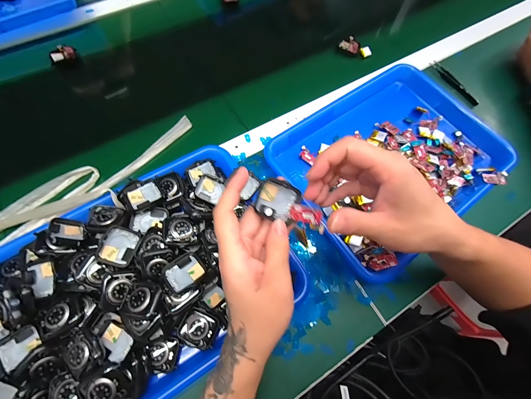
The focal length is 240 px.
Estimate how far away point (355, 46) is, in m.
0.480
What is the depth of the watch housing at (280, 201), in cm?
23.1
